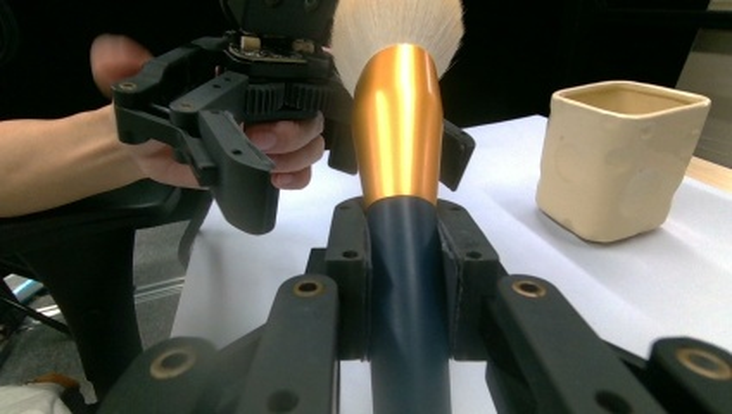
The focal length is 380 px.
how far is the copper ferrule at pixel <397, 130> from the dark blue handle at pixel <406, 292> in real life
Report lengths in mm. 38 mm.
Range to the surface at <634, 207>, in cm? 28.2 cm.
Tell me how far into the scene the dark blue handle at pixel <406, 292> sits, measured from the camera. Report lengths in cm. 7.6 cm.
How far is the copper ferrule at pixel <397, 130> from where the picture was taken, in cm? 8.9 cm.
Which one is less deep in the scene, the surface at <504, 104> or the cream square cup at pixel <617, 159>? The cream square cup at pixel <617, 159>.
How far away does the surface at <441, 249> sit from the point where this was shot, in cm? 8.3 cm.
